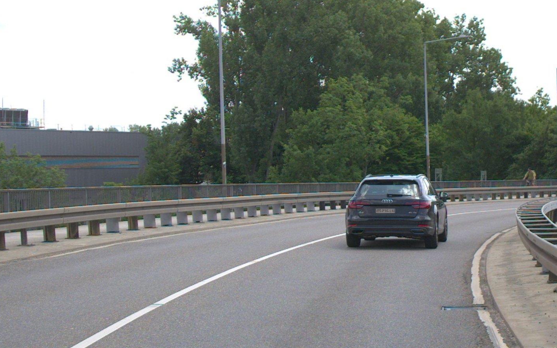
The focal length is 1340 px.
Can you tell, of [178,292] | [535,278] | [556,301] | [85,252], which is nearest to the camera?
[556,301]

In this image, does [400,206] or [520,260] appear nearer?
[520,260]

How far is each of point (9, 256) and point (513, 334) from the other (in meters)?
11.7

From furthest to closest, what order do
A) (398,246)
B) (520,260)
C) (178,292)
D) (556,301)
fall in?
(398,246) > (520,260) > (178,292) > (556,301)

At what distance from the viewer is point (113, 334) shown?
41.0 feet

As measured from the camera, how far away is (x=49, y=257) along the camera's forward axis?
22663mm

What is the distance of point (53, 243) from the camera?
25559 mm

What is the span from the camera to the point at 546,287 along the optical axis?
16522mm

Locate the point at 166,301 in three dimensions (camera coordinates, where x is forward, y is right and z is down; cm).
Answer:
(1550, -129, 146)

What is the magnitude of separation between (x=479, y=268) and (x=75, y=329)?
9.45 m

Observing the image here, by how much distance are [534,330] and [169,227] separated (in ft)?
68.2

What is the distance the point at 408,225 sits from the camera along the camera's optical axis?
2475 centimetres

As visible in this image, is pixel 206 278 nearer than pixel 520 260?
Yes

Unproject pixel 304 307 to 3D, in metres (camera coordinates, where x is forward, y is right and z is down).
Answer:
(14.92, 0.29, 1.47)

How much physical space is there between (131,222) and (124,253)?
18.3 ft

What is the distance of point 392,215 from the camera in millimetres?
24831

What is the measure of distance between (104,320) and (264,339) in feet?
6.99

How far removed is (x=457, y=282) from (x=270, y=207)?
24284 millimetres

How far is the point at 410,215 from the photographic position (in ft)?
81.5

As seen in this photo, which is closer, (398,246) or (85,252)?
(85,252)

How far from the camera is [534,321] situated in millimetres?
13142

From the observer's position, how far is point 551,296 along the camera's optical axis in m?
15.3

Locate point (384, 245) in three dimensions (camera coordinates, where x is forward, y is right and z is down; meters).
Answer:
(26.84, 2.12, 1.43)
